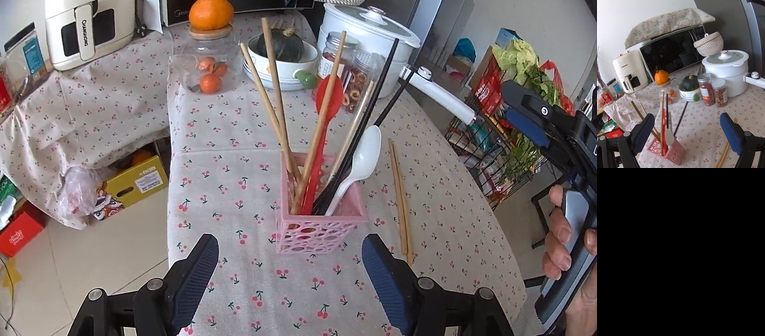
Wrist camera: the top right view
Q1. Give me the direct distance from the spot at pixel column 631, row 62 to the loose chopsticks at column 722, row 154.
A1. 28.6 inches

Q2. What's the length of the vector from the spot at pixel column 670, row 29 to the spot at pixel column 645, row 56?
A2. 9.0 inches

Q3. Give me the range from the camera to the loose chopsticks at column 722, row 154.
A3. 8.5 inches

Q4. Please determine how far apart the spot at pixel column 637, row 64 and the spot at pixel column 627, row 32 are.
A4. 16.0 inches

Q5. Camera-wise, the spot at pixel column 649, row 29 or the spot at pixel column 634, row 115, which is closer?
A5. the spot at pixel column 649, row 29

Q6. Which is at less depth: the spot at pixel column 645, row 56 or the spot at pixel column 637, row 64?
A6. the spot at pixel column 645, row 56

